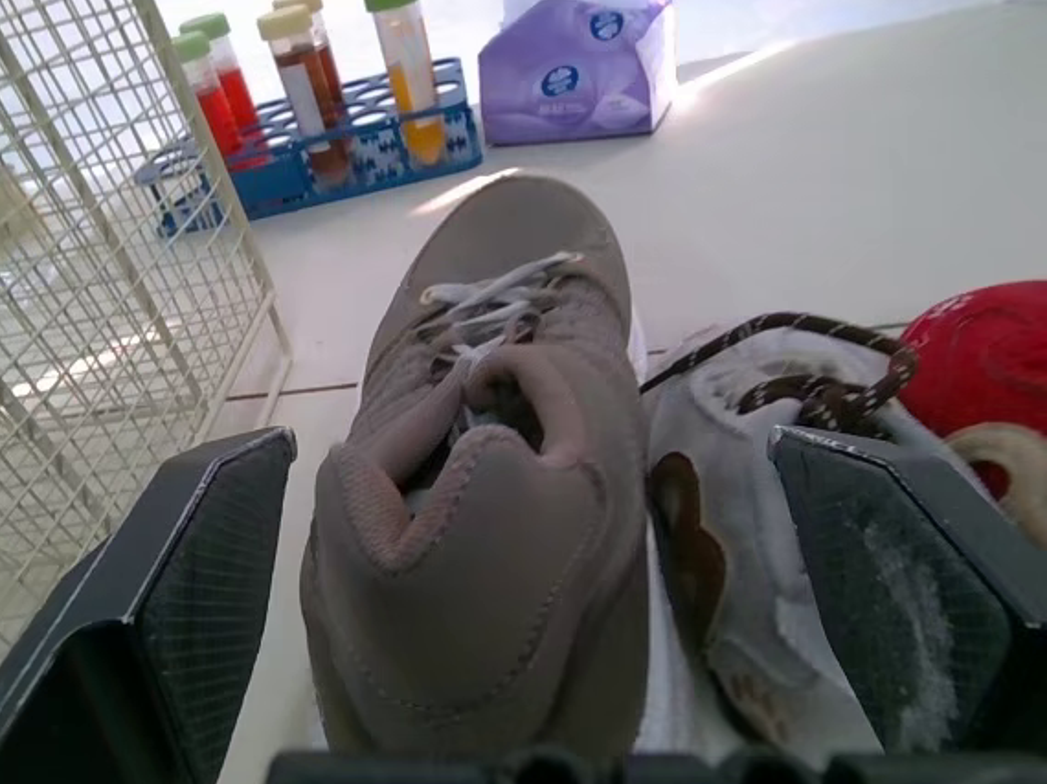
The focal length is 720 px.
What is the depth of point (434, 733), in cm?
8.4
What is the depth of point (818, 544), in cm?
8.7
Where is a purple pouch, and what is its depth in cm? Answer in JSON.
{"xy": [579, 70], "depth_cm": 45.4}
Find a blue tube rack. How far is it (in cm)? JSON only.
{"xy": [278, 186], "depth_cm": 50.4}
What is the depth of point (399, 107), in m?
0.482
